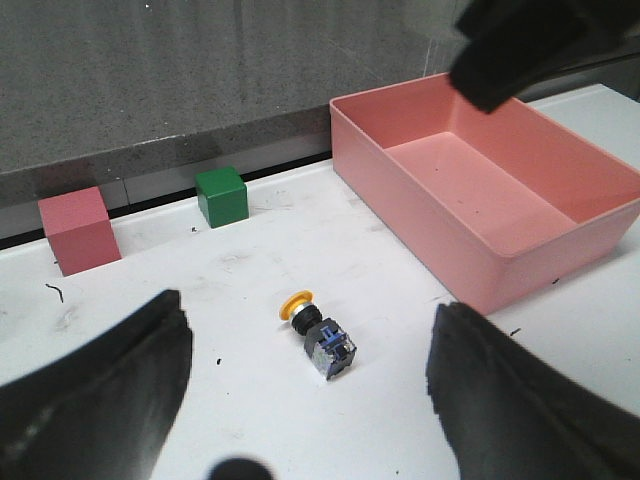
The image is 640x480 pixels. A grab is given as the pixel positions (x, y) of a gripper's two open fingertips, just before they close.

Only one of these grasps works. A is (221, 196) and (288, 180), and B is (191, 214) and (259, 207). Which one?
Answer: B

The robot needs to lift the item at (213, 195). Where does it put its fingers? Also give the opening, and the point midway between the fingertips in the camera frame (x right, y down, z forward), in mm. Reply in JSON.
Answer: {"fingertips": [[193, 209], [249, 193]], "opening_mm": 70, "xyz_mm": [-119, -20, 591]}

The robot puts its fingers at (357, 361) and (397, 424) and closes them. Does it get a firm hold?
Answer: No

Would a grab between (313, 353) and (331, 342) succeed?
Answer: No

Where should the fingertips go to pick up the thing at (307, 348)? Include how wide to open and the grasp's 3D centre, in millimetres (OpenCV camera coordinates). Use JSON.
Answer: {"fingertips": [[301, 372], [362, 345]], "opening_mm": 64, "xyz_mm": [11, 129, 447]}

